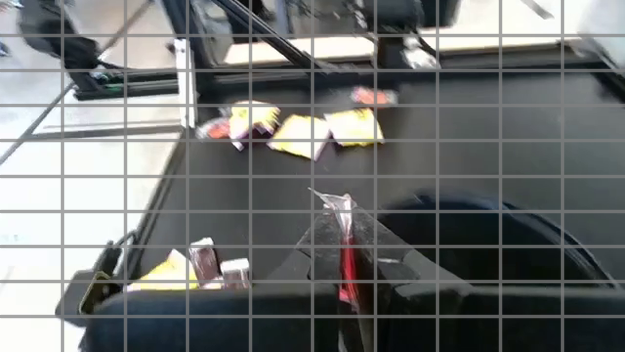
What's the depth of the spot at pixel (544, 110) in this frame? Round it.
50 cm
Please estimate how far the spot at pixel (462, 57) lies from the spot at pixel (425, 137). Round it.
24 cm
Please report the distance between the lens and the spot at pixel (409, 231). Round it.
28 cm
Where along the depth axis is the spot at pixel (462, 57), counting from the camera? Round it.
61 cm
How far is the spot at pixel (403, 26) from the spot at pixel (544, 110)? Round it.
27 cm
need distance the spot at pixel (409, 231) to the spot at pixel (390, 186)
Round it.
16 cm
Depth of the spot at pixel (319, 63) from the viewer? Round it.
59 cm
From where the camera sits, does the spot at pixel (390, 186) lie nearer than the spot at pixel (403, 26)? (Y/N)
Y
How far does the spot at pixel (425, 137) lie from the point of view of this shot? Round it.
49 cm
